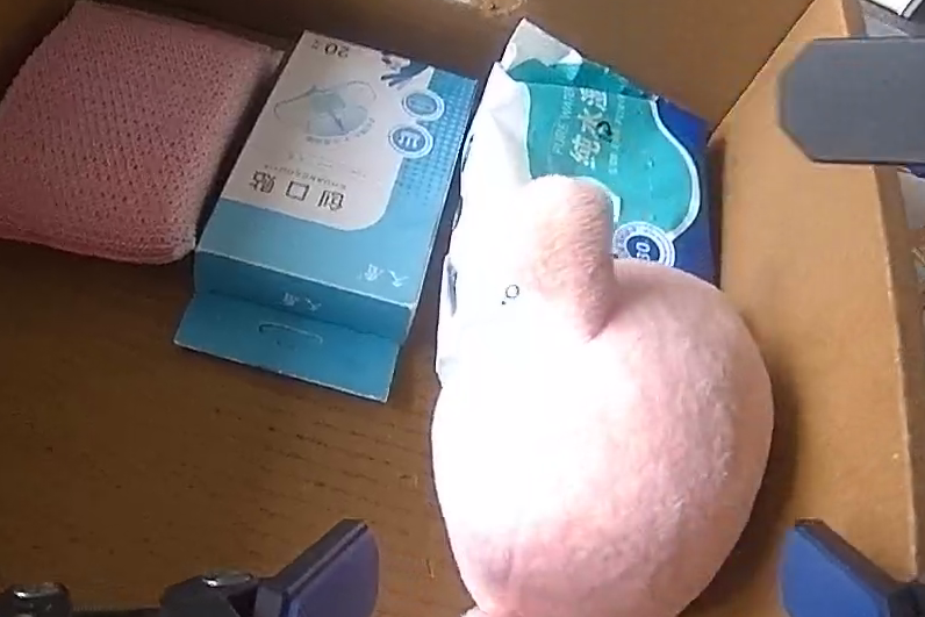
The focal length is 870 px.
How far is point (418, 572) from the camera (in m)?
0.237
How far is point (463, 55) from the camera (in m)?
0.319
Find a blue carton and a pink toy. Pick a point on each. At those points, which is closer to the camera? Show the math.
Blue carton: at (327, 203), depth ≈ 26.1 cm
Pink toy: at (607, 437), depth ≈ 16.9 cm
Comparison: 16.9 < 26.1
Closer to the camera: pink toy
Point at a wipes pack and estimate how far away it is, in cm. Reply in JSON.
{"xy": [607, 144], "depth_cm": 28.6}
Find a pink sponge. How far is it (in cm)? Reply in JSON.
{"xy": [106, 133], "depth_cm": 24.3}
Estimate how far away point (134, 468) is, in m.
0.223
